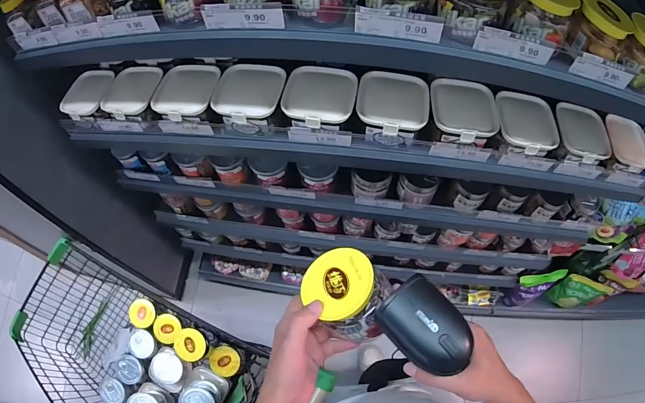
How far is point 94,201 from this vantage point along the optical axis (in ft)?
2.82

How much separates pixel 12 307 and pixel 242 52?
201.4 centimetres

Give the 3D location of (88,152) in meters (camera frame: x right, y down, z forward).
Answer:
(-0.543, -0.113, 0.740)

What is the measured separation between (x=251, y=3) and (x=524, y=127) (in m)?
0.45

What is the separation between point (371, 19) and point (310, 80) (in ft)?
0.71

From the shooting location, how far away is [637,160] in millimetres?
515

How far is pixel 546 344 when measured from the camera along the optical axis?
138.4cm

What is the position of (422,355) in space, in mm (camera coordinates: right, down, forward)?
(90, 138, 307)

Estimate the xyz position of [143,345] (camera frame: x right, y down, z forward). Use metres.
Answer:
(-0.488, 0.393, 0.883)

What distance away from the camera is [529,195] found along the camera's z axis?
731 mm

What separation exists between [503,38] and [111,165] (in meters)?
0.88

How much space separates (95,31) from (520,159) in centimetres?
69.2

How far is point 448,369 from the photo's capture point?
30.0 cm

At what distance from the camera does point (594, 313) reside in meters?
1.32

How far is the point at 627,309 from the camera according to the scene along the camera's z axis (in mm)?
1331

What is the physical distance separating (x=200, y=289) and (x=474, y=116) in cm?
147.2

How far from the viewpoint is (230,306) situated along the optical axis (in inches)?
65.22

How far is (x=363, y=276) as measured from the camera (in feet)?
1.23
